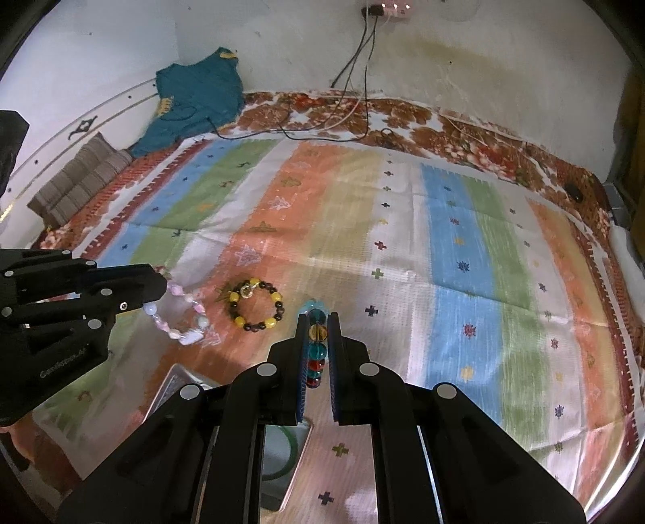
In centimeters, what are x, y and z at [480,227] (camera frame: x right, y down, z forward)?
(31.4, -7.1, 41.5)

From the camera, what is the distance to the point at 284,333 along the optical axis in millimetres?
285

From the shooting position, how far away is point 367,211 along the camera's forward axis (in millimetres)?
427

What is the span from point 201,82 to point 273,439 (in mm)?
1161

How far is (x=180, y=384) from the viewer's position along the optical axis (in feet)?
0.64

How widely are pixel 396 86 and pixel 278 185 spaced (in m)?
0.67

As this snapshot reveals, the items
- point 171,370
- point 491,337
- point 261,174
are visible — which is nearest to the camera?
point 171,370

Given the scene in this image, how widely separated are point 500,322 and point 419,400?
315mm

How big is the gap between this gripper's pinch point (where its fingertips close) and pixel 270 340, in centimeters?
17.0

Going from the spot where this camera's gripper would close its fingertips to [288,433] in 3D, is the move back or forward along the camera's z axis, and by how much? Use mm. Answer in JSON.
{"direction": "forward", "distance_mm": 73}

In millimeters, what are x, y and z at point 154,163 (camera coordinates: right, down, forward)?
(-505, -304, 581)

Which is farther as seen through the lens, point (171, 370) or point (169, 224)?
point (169, 224)

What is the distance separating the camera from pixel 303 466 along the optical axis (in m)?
0.18

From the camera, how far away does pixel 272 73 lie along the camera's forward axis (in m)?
0.80

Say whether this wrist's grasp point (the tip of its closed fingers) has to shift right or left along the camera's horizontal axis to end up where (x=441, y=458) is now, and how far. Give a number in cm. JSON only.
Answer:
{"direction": "right", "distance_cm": 3.2}

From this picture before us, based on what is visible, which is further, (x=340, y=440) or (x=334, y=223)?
(x=334, y=223)

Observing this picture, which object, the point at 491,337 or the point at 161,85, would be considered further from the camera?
the point at 161,85

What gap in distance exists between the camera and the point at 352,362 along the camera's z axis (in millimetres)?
85

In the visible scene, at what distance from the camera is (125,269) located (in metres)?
0.12

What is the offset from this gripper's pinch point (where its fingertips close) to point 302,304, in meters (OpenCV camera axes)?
(-0.026, 0.016, 0.182)

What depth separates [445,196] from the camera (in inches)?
18.59

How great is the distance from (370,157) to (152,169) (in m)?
0.61

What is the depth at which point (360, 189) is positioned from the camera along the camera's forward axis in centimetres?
47.0

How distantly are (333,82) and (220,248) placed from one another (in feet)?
2.69

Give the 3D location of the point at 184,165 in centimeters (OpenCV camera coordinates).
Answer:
(-36.8, -26.4, 55.5)

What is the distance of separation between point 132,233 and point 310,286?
0.38 meters

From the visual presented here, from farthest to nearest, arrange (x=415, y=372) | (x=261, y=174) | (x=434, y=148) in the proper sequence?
1. (x=434, y=148)
2. (x=261, y=174)
3. (x=415, y=372)
